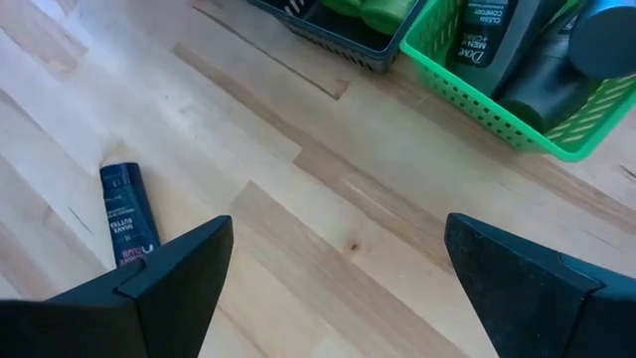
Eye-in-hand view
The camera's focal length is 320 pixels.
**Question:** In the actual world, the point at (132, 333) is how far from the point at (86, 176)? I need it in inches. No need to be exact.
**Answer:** distance from the point at (132, 333) to the point at (86, 176) is roughly 11 inches

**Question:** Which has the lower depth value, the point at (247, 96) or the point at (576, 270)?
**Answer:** Of the point at (247, 96) and the point at (576, 270), the lower depth value goes to the point at (576, 270).

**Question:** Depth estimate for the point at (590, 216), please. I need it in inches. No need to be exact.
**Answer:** In camera coordinates, the point at (590, 216) has a depth of 8 inches.

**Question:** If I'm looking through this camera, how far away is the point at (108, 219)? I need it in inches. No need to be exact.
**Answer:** From where the picture was taken, the point at (108, 219) is about 10 inches away.

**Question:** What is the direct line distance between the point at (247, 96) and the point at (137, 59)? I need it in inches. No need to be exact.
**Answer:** Going straight from the point at (247, 96) to the point at (137, 59) covers 5 inches.

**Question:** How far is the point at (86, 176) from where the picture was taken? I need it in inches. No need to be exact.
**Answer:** The point at (86, 176) is at a depth of 11 inches.

